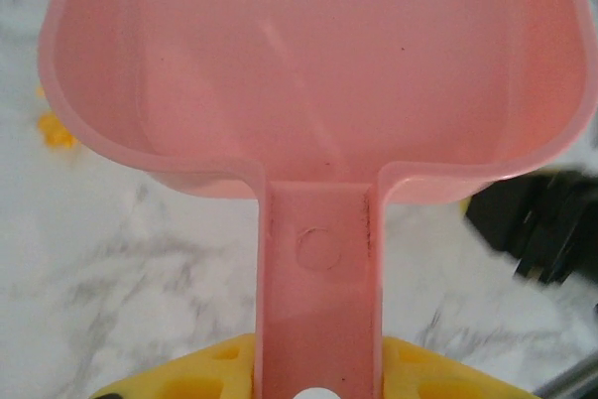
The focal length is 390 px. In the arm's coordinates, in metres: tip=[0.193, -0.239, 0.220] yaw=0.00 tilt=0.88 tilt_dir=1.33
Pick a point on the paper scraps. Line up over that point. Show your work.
Paper scraps: at (50, 129)
Spot straight below the gripper: (319, 357)
Error right in the image ≈ -0.155 m
Error up in the image ≈ 0.163 m
Image right, in the arm's axes = (cos(yaw), sin(yaw)) = (cos(0.00), sin(0.00)) = (1.000, 0.000)
Image up, in the arm's axes = (-sin(yaw), cos(yaw)) = (0.000, 1.000)
Move = error right * image right + error up * image up = -0.155 * (1.000, 0.000) + 0.163 * (0.000, 1.000) = (-0.155, 0.163) m
Goal = tip + move = (0.193, -0.239) + (-0.155, 0.163) = (0.038, -0.076) m
Distance to move = sqrt((-0.155)^2 + 0.163^2) = 0.225 m
Lined up to begin with (within 0.02 m)? 0.225 >= 0.02, so no
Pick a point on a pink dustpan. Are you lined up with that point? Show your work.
Pink dustpan: at (317, 89)
Spot straight below the gripper: (319, 357)
Error right in the image ≈ -0.001 m
Error up in the image ≈ 0.079 m
Image right, in the arm's axes = (cos(yaw), sin(yaw)) = (cos(0.00), sin(0.00)) = (1.000, 0.000)
Image up, in the arm's axes = (-sin(yaw), cos(yaw)) = (0.000, 1.000)
Move = error right * image right + error up * image up = -0.001 * (1.000, 0.000) + 0.079 * (0.000, 1.000) = (-0.001, 0.079) m
Goal = tip + move = (0.193, -0.239) + (-0.001, 0.079) = (0.192, -0.160) m
Distance to move = sqrt((-0.001)^2 + 0.079^2) = 0.079 m
Lined up (within 0.02 m)? 0.079 >= 0.02, so no
